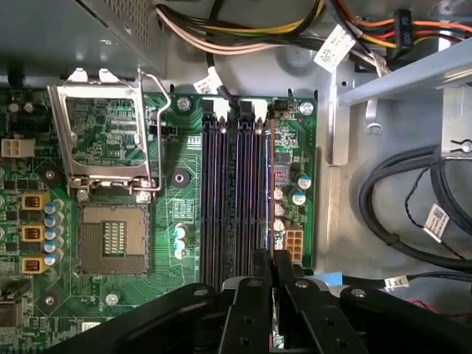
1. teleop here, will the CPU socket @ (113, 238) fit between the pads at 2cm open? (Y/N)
N.
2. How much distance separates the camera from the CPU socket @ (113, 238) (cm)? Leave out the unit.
19.3
